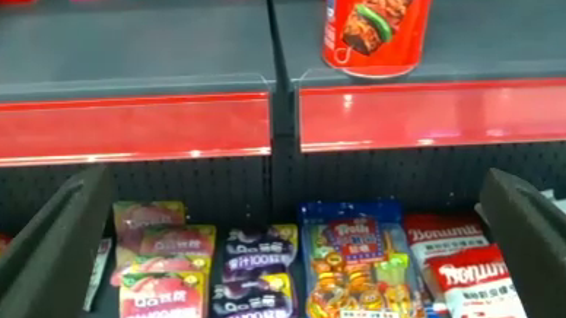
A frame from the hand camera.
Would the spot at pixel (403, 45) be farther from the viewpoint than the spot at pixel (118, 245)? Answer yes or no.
no
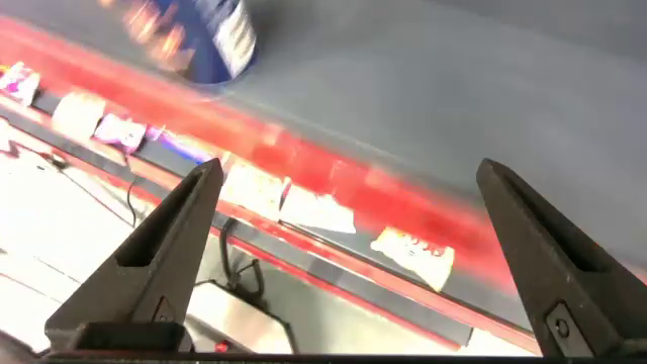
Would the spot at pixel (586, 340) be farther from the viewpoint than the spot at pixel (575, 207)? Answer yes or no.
no
